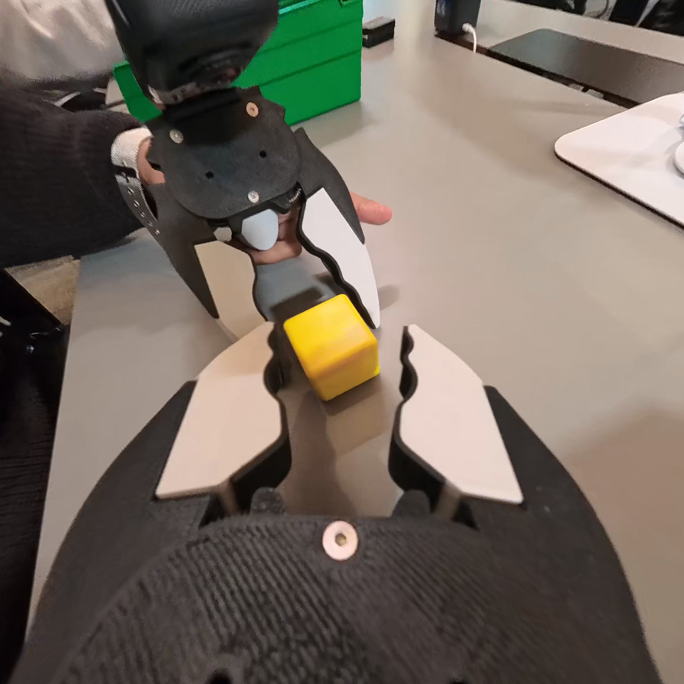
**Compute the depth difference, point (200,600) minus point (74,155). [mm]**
-159

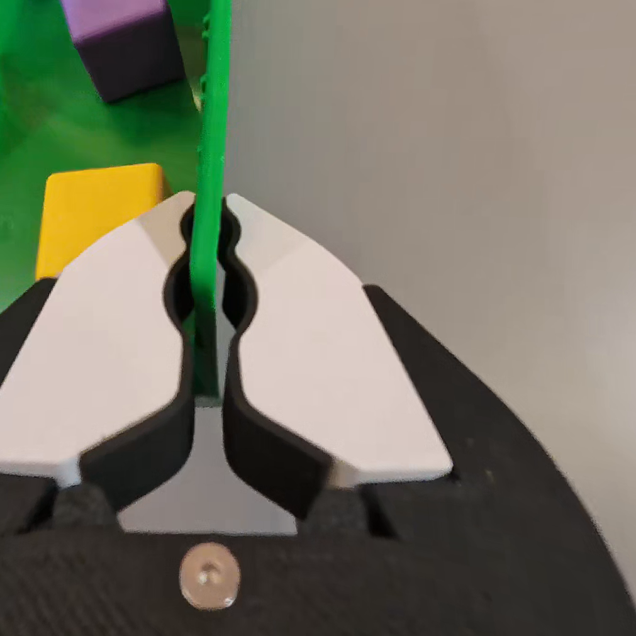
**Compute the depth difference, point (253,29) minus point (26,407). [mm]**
172

